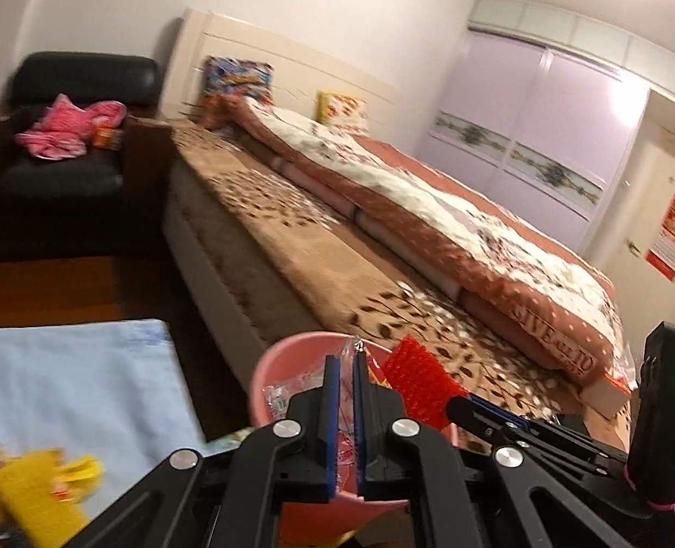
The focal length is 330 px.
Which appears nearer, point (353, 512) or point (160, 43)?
point (353, 512)

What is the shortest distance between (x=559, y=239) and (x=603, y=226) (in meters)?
0.621

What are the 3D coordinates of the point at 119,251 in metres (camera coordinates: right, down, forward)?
(-0.869, -0.092, 1.124)

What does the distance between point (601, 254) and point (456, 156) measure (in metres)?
1.577

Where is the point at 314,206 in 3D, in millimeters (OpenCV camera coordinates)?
(-59, -173, 845)

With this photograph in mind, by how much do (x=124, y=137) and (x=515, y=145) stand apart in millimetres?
2622

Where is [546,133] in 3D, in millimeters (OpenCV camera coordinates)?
(1621, -1105, 2057)

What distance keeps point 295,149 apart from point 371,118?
155.6cm

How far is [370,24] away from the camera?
1850 millimetres

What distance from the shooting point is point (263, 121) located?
114.8 centimetres

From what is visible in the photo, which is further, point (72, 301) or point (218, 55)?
point (218, 55)

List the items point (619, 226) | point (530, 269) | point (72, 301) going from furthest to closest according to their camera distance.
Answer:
point (619, 226) > point (72, 301) > point (530, 269)

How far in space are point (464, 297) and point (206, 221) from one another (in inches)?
27.22

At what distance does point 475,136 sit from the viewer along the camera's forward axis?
2522 mm

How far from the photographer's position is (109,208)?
100.3 centimetres

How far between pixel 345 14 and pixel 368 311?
2.132 meters

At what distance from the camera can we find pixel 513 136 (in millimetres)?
2265

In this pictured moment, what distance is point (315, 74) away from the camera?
1815 mm

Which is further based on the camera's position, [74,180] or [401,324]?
[74,180]

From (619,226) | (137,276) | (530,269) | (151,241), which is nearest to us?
(530,269)

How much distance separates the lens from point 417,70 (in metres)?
2.351

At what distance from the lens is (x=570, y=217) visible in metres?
2.018

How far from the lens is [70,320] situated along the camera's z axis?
0.794 metres
